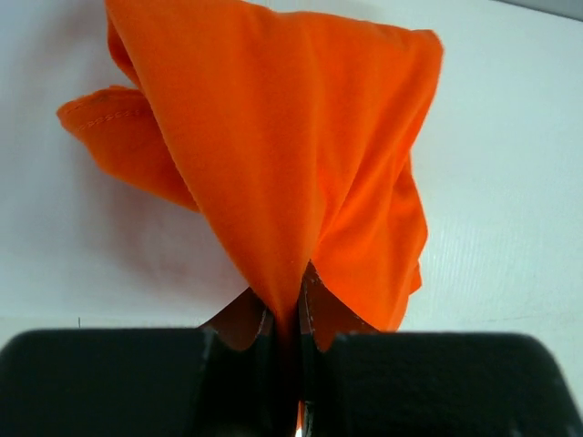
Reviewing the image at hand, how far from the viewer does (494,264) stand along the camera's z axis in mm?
307

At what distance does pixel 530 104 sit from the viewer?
0.295m

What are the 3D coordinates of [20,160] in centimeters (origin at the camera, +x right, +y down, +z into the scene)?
(-14.5, -3.4, 18.8)

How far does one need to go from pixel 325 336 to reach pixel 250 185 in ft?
0.172

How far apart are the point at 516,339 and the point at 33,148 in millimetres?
228

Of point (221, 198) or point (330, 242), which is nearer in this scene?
point (221, 198)

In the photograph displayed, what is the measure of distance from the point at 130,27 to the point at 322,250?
116mm

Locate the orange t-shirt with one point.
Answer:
(282, 137)

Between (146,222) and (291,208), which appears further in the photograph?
(146,222)

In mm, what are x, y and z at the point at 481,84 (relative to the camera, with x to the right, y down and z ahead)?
(149, -111, 280)

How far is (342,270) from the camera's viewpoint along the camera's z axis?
0.175m

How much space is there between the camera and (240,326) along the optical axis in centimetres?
7.8

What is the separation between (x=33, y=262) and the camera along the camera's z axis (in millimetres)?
200

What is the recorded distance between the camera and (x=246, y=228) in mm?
102

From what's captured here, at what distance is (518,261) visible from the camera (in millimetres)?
314

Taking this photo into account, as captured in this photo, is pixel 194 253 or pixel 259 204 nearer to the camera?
pixel 259 204

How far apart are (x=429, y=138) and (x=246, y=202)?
214 mm

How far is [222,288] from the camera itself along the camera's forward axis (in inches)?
9.19
